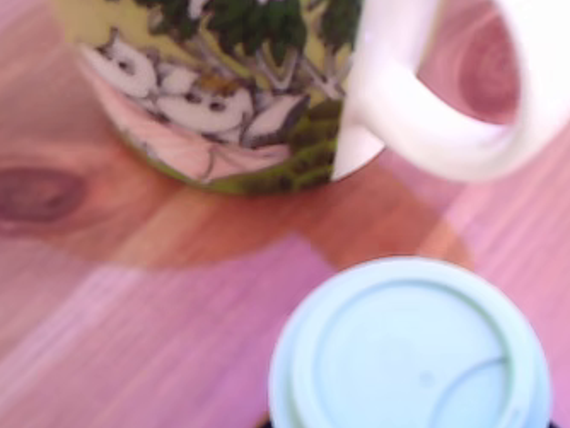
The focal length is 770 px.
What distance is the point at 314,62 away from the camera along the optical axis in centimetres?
12.1

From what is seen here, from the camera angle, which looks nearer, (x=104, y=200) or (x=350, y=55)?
(x=350, y=55)

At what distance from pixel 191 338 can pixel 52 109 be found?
6.1 cm

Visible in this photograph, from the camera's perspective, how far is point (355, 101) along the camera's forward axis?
5.27 inches

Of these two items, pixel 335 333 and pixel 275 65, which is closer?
pixel 335 333

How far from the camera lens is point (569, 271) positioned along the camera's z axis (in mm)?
148

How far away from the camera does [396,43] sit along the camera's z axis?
0.417 feet

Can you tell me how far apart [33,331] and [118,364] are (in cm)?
1.7

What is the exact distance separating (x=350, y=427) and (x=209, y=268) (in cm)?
6.7

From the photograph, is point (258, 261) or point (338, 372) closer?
point (338, 372)

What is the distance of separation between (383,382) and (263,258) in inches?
2.47

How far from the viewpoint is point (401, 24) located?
0.405ft

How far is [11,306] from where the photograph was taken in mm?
146

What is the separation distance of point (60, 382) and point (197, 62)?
61mm

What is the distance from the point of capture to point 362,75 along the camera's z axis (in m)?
0.129

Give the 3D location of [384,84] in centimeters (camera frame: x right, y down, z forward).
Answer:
(1.7, -2.2, 13.3)

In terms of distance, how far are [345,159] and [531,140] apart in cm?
4.7

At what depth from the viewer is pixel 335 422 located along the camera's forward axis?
3.51 inches

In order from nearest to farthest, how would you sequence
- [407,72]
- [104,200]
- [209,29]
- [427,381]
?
[427,381] → [209,29] → [407,72] → [104,200]

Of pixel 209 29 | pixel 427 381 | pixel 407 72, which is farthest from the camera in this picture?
pixel 407 72

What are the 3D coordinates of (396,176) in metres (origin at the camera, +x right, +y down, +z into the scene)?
(0.023, -0.008, 0.161)

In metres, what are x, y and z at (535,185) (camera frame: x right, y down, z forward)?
(0.053, -0.006, 0.159)

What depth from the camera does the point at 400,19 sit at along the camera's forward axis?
12.2 cm
